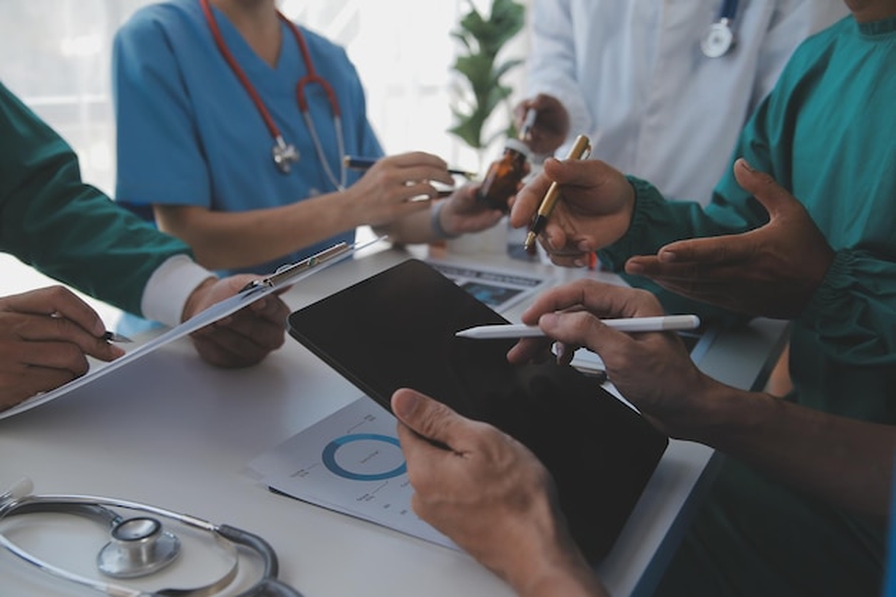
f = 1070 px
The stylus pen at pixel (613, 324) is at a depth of 73.3 centimeters.
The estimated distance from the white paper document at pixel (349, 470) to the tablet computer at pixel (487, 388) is 11.1 centimeters.
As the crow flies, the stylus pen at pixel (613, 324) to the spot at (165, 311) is 44.2 centimeters.
